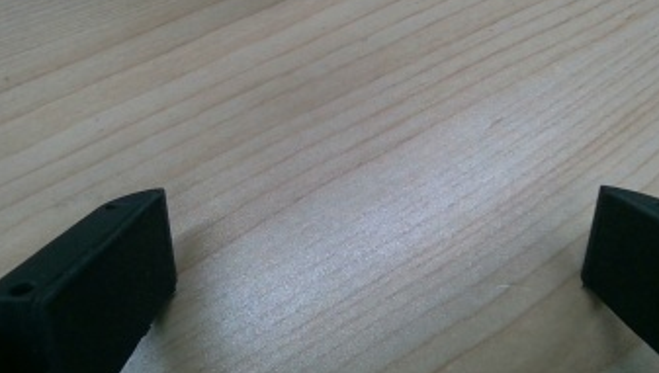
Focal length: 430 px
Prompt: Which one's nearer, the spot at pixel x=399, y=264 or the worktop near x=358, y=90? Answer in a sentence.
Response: Of the spot at pixel x=399, y=264 and the worktop near x=358, y=90, the one in front from the camera's view is the spot at pixel x=399, y=264.

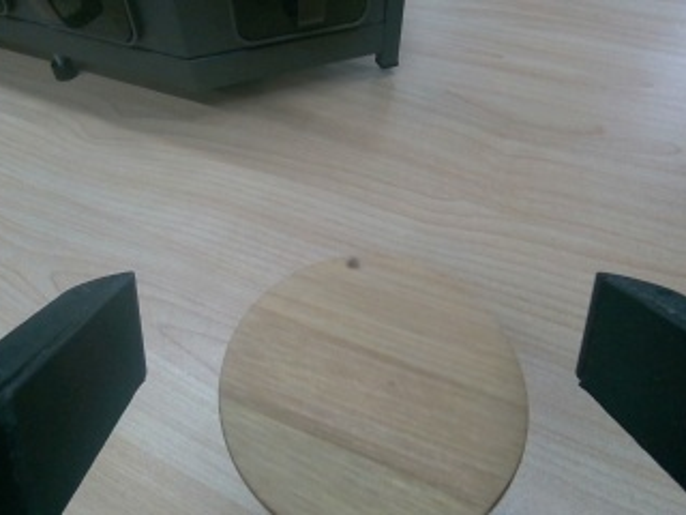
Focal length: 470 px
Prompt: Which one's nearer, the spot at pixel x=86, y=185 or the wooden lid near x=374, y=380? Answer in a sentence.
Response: Of the spot at pixel x=86, y=185 and the wooden lid near x=374, y=380, the one in front from the camera's view is the wooden lid near x=374, y=380.

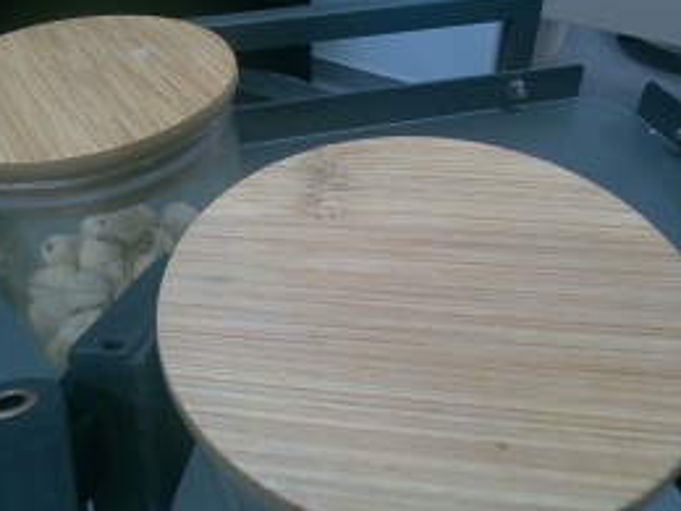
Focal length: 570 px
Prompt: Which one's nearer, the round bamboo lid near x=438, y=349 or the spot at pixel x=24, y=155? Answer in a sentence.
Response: Of the round bamboo lid near x=438, y=349 and the spot at pixel x=24, y=155, the one in front from the camera's view is the round bamboo lid near x=438, y=349.

